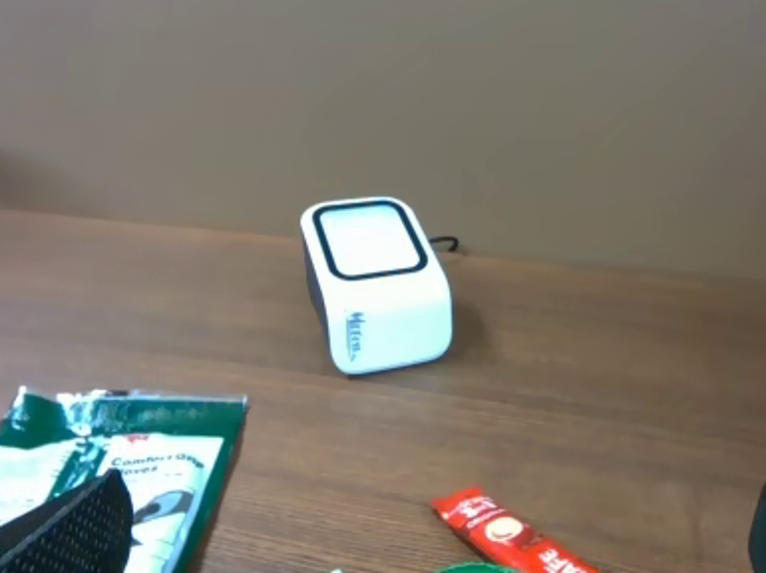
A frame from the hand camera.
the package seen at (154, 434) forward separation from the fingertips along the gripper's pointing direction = 9.0 in
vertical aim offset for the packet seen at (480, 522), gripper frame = 6.8 in down
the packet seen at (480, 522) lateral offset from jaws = 0.7 in right
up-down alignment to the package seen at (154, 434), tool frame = 6.7 in down
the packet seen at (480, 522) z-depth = 12.5 in
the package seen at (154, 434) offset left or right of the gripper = 6.7 in left
